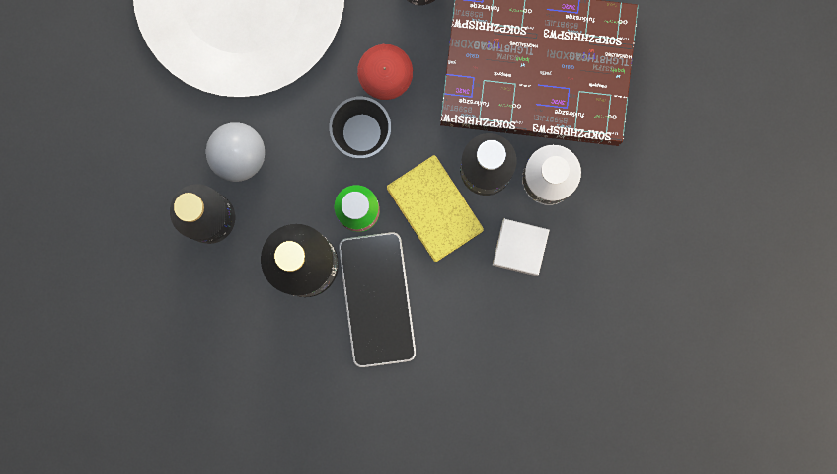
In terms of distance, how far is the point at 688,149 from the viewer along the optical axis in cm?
266.4

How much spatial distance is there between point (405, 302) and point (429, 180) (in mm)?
143

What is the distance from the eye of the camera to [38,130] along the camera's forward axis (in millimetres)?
2669

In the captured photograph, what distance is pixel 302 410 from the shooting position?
2.65m

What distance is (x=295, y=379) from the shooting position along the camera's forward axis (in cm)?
265.6

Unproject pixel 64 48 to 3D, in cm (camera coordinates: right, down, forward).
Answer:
(-40.7, -21.6, 267.3)

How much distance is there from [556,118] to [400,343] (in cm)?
31.1

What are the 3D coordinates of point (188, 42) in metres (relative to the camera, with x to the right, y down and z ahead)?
(-0.264, -0.222, 2.664)

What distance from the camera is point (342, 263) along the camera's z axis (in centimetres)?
265.3

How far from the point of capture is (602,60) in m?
2.61

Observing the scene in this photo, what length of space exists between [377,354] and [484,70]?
344 mm

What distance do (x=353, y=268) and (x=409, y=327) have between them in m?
0.09

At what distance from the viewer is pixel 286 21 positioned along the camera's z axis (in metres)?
2.67

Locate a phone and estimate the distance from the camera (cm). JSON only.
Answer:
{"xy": [377, 299], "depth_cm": 265.1}

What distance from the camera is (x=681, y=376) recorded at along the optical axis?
2.65 metres
